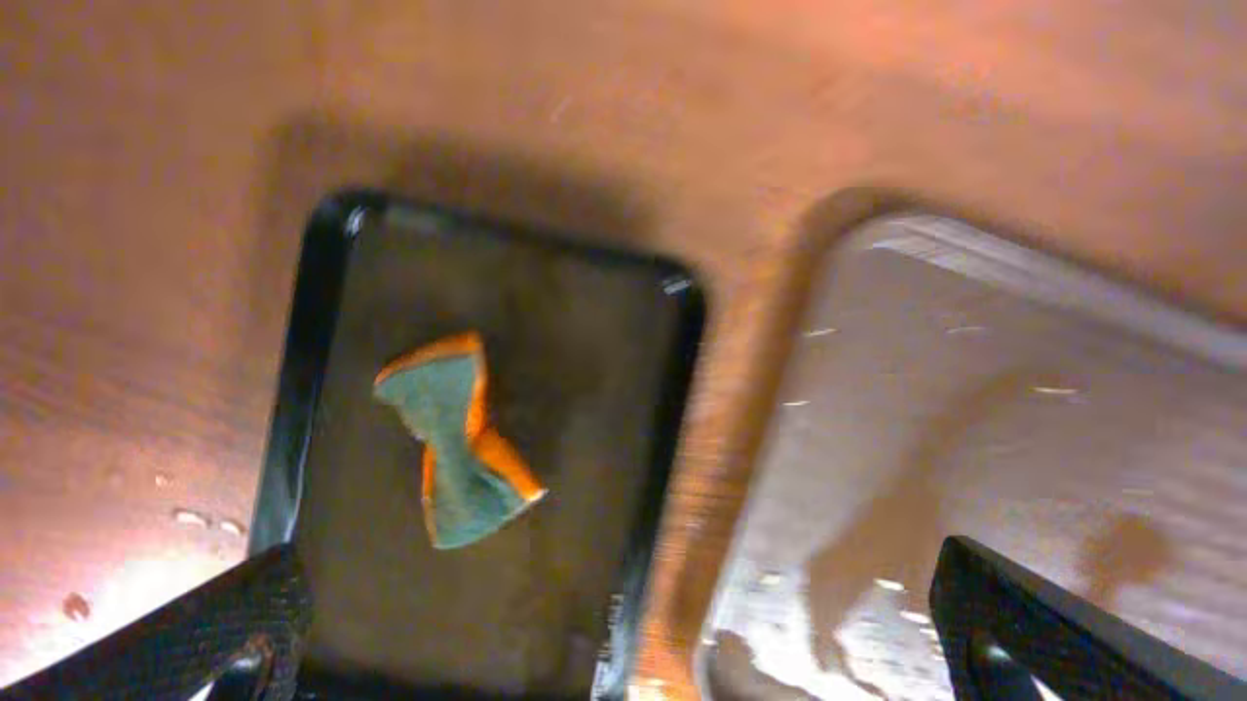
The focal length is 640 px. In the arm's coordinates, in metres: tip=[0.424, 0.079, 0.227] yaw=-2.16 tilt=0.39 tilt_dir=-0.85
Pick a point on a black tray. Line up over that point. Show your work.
Black tray: pixel (566, 351)
Going straight down, the gripper lands at: (573, 380)
Offset right in the image ≈ -0.004 m
Offset up in the image ≈ 0.015 m
Image right, in the arm's axes = (cos(yaw), sin(yaw)) = (cos(-2.16), sin(-2.16)) = (-0.556, -0.831)
Image up, in the arm's axes = (-sin(yaw), cos(yaw)) = (0.831, -0.556)
Move = offset right · image right + offset up · image up = -0.004 · (-0.556, -0.831) + 0.015 · (0.831, -0.556) = (0.015, -0.005) m
Goal = tip + move = (0.424, 0.079) + (0.015, -0.005) = (0.439, 0.074) m
Distance to move = √(0.015² + (-0.005)²) = 0.016 m
Lined up to begin with (within 0.02 m)? 0.016 < 0.02, so yes
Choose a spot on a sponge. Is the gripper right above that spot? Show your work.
Sponge: pixel (458, 468)
Going straight down, the gripper lands at: (573, 380)
Offset right in the image ≈ -0.055 m
Offset up in the image ≈ -0.038 m
Image right, in the arm's axes = (cos(yaw), sin(yaw)) = (cos(-2.16), sin(-2.16)) = (-0.556, -0.831)
Image up, in the arm's axes = (-sin(yaw), cos(yaw)) = (0.831, -0.556)
Move = offset right · image right + offset up · image up = -0.055 · (-0.556, -0.831) + (-0.038) · (0.831, -0.556) = (-0.001, 0.067) m
Goal = tip + move = (0.424, 0.079) + (-0.001, 0.067) = (0.423, 0.146) m
Distance to move = √((-0.001)² + 0.067²) = 0.067 m
Lined up (within 0.02 m)? 0.067 ≥ 0.02, so no
